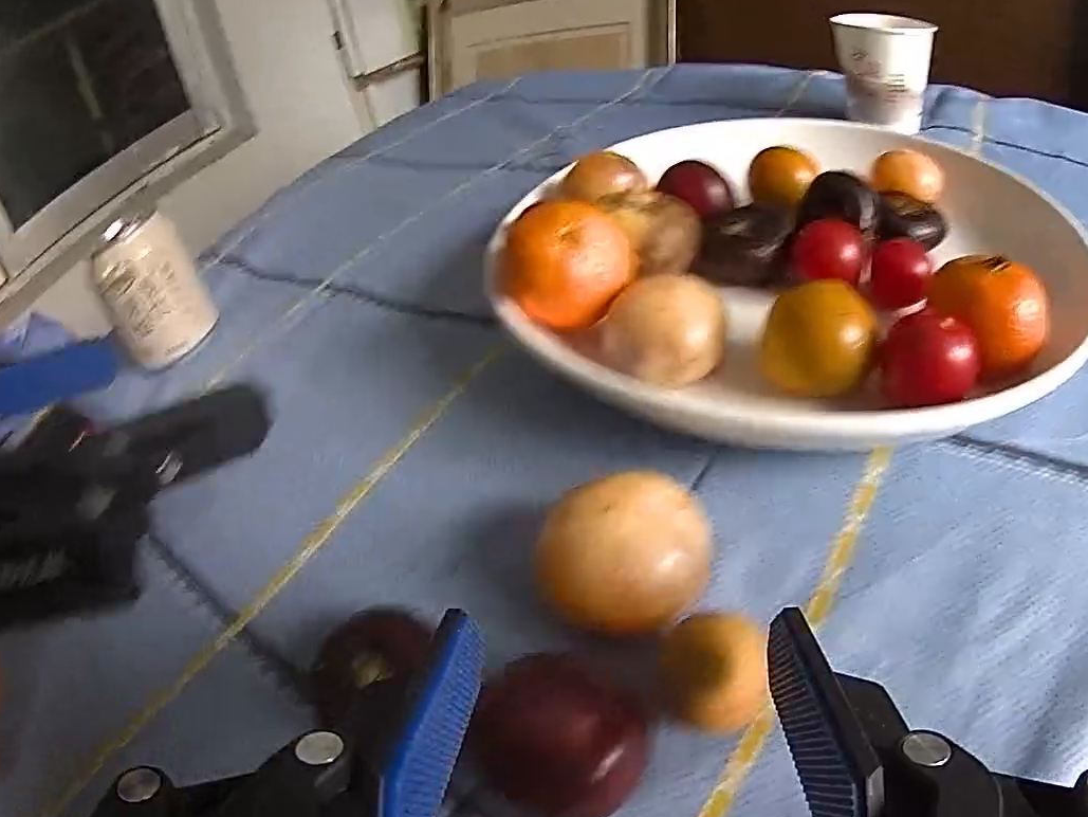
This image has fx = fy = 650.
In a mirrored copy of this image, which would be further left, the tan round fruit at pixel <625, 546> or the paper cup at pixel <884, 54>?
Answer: The paper cup
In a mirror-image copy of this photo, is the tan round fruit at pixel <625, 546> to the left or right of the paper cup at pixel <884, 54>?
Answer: Right
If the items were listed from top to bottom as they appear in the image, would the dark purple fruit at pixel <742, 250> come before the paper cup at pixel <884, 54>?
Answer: No
